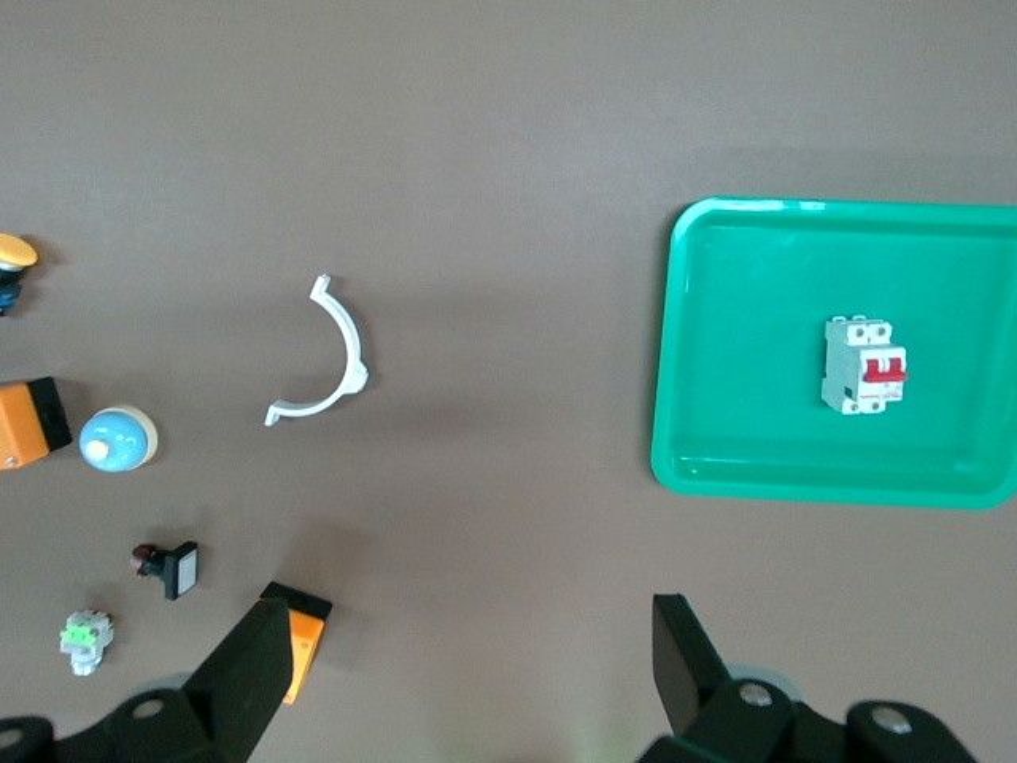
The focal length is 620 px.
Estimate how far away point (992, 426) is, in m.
0.553
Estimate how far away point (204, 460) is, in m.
0.615
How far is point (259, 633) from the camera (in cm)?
13.1
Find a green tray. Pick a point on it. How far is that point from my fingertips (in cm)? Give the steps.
Where the fingertips would meet: at (471, 608), depth ≈ 16.4 cm
Green tray: at (760, 269), depth ≈ 53.9 cm
Ahead = object depth − fingertip depth = 53.9 − 16.4 = 37.5 cm
Right of the fingertips ≈ 22.9 cm
Down from the fingertips ≈ -16.1 cm
Total distance = √(ahead² + right² + down²) = √(37.5² + 22.9² + (-16.1)²) = 46.8 cm
